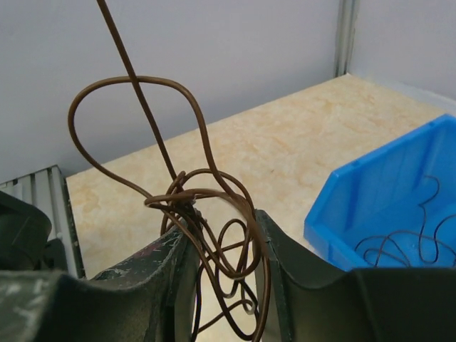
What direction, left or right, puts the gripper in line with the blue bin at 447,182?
right
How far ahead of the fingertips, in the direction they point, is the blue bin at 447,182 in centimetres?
18.4 centimetres
